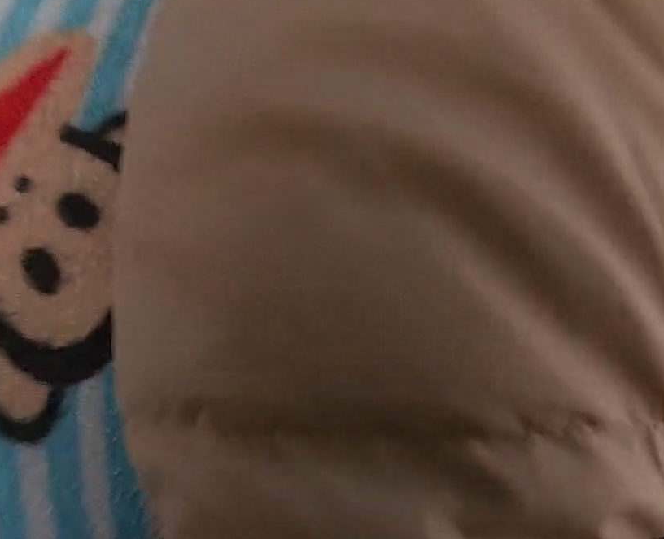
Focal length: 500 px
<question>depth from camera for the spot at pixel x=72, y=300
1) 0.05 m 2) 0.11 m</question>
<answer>2</answer>
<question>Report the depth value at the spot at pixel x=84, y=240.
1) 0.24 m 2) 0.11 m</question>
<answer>2</answer>
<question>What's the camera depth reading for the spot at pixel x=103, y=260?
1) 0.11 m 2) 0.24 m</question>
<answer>1</answer>
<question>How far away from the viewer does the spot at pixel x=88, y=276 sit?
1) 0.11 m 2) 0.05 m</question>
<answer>1</answer>
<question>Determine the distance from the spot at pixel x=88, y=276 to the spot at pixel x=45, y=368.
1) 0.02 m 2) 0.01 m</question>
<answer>1</answer>
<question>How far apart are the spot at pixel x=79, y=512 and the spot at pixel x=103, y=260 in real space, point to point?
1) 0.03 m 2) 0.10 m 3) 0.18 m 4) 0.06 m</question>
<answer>4</answer>
